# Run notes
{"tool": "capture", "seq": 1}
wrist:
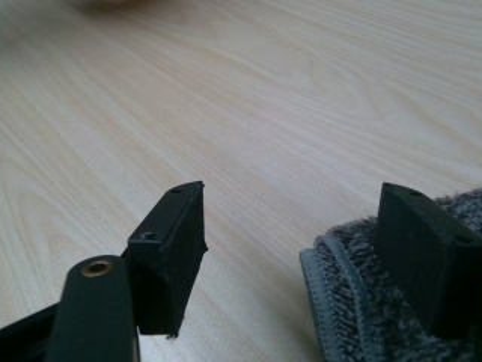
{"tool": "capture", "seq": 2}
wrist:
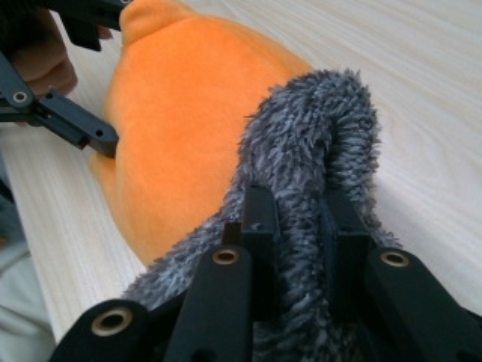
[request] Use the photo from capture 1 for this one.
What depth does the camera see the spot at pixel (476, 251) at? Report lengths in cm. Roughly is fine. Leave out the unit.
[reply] 6
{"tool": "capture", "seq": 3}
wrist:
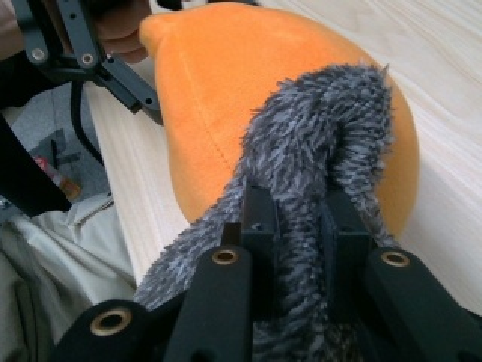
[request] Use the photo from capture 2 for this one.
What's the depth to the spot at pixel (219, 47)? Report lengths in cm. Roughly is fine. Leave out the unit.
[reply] 14
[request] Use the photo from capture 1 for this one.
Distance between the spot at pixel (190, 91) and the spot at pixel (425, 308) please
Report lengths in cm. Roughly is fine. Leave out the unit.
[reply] 19
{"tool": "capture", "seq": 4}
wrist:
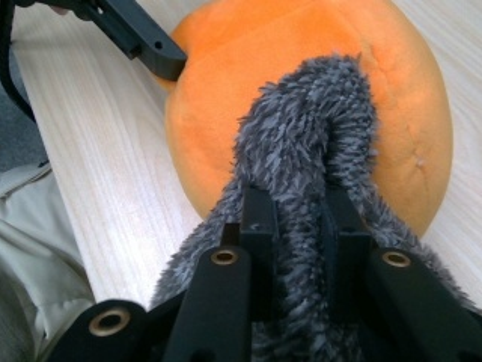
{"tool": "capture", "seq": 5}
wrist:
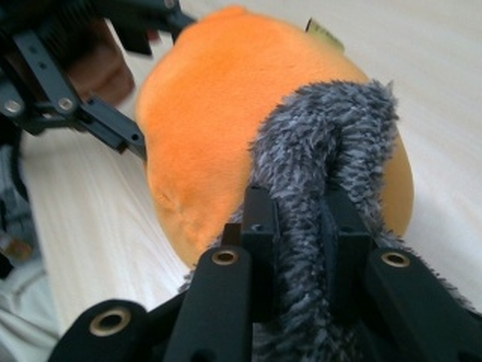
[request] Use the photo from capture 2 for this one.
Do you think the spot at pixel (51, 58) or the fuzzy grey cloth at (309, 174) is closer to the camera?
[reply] fuzzy grey cloth at (309, 174)
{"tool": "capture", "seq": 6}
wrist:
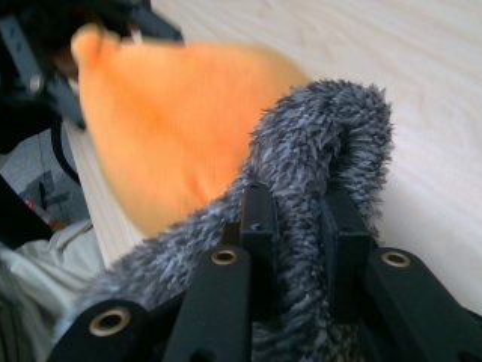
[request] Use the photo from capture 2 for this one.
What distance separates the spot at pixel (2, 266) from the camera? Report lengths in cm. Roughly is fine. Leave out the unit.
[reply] 35
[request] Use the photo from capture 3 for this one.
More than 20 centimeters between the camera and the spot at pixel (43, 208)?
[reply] Yes.
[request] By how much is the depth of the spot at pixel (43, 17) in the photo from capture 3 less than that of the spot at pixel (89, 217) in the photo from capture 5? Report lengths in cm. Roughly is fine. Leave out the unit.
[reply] 11
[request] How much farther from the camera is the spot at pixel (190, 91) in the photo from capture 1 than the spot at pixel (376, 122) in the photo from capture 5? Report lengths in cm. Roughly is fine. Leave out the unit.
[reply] 12
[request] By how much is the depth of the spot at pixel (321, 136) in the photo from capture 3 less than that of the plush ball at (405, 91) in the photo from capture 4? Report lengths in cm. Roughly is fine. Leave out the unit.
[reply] 3
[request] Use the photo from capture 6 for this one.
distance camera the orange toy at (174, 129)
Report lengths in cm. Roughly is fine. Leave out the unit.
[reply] 15
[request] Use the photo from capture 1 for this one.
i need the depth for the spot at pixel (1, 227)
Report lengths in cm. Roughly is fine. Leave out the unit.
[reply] 19
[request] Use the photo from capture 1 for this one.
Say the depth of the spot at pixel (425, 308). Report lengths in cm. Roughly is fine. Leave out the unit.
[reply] 7
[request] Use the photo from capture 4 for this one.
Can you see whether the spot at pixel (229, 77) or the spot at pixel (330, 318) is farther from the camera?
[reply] spot at pixel (229, 77)
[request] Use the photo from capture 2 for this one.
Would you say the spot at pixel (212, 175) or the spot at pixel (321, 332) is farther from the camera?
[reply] spot at pixel (212, 175)
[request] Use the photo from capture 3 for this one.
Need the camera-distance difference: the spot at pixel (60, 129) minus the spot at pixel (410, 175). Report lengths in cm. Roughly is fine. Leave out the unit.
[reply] 131
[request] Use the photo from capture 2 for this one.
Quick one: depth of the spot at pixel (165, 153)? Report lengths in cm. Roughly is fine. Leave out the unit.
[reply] 13
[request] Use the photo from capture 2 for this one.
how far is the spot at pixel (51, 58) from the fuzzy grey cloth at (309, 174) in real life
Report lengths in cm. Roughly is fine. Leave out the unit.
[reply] 19
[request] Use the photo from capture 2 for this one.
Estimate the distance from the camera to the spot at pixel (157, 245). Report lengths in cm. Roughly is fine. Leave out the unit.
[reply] 13
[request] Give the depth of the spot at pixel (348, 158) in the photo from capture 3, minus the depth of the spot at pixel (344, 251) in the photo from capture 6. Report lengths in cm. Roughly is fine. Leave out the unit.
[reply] 3
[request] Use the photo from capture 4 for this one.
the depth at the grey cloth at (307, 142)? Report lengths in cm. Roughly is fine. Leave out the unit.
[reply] 9
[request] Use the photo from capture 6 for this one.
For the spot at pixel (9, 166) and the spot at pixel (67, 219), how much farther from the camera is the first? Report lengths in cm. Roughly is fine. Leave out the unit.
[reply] 33
